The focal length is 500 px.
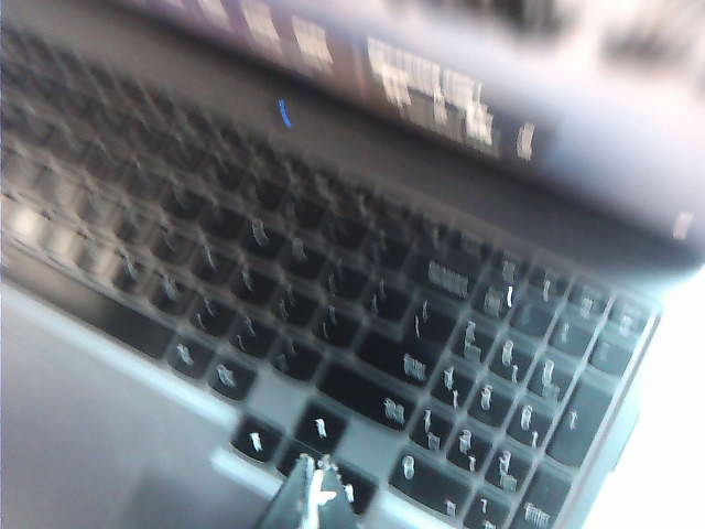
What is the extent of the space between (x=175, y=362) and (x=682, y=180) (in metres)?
0.190

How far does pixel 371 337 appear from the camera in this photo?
199mm

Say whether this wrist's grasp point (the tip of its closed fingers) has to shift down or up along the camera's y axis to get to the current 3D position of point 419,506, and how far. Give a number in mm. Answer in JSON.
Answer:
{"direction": "down", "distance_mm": 55}

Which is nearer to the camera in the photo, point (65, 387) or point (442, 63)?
point (442, 63)

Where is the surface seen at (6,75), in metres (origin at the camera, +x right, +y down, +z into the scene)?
(-0.162, -0.086, 0.229)

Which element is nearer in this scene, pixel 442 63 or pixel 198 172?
pixel 442 63

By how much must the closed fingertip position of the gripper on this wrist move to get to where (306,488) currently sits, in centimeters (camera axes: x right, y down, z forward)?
(-0.1, 0.5, -0.3)

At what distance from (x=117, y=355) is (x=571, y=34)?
197 millimetres

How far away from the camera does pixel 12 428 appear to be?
20.8 cm

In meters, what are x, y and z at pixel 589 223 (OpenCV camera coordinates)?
(0.090, -0.015, 0.195)

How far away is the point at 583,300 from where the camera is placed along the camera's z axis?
0.633ft

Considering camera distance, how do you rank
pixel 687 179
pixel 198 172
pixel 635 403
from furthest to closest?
pixel 198 172
pixel 635 403
pixel 687 179

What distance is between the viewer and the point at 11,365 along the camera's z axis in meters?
0.211

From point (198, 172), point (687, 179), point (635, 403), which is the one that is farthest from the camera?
point (198, 172)

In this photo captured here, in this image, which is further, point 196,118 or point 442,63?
point 196,118

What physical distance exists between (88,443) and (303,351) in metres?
0.095

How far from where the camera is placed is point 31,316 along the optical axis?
213mm

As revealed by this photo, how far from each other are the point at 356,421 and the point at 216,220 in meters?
0.100

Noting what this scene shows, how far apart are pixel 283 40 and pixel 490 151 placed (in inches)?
3.30

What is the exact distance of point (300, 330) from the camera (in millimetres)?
202

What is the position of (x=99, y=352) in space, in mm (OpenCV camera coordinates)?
(-107, 37, 209)

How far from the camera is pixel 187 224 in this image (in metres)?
0.211

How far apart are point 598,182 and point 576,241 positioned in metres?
0.033

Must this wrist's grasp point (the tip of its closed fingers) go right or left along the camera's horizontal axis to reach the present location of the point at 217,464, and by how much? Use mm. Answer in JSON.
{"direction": "left", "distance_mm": 47}

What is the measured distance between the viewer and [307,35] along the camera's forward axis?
0.165 meters

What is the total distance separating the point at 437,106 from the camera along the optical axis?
17.0cm

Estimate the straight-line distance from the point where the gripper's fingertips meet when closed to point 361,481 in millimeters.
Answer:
108
